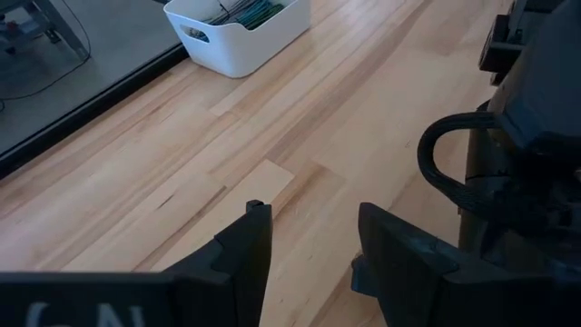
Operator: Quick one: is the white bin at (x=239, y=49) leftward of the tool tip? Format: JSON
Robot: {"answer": true}
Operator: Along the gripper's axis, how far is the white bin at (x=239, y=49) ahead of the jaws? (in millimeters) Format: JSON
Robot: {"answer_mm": 322}
